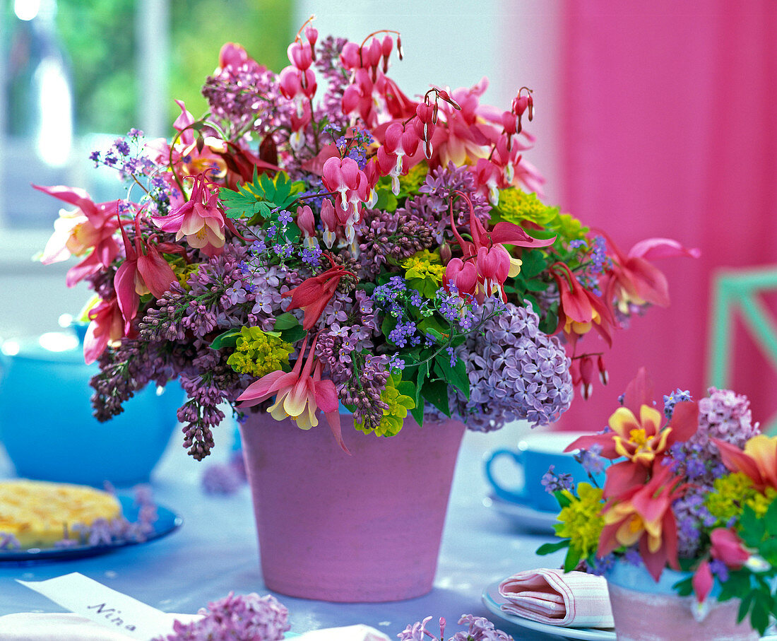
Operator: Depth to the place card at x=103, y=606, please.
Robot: Roughly 78 centimeters.
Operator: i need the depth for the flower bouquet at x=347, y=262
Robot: Roughly 80 centimeters.
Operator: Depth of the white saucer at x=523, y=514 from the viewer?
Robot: Roughly 107 centimeters.
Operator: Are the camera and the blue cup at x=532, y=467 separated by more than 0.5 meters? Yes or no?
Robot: Yes.
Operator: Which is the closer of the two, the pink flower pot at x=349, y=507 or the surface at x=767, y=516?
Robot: The surface at x=767, y=516.
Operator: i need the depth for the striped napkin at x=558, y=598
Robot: Roughly 79 centimeters.
